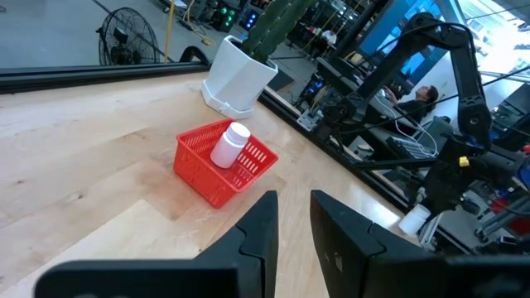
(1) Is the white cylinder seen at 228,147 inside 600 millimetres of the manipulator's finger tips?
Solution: yes
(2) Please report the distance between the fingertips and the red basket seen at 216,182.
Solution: ~25.6 centimetres
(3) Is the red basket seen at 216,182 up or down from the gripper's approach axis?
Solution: down
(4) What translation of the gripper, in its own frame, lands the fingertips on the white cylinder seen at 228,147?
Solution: left 7.1 centimetres, down 8.2 centimetres, forward 30.0 centimetres
